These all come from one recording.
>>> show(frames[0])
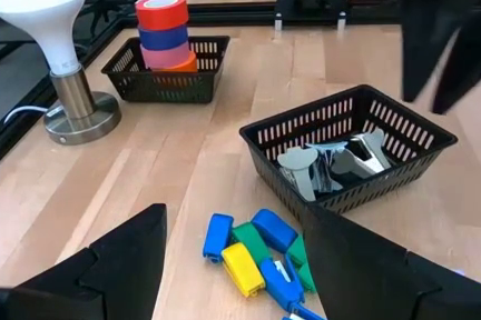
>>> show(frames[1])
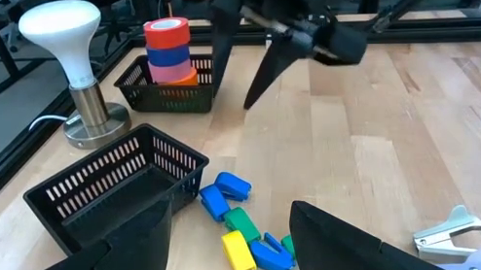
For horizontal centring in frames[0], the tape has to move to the right.
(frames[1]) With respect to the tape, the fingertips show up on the right side of the frame.
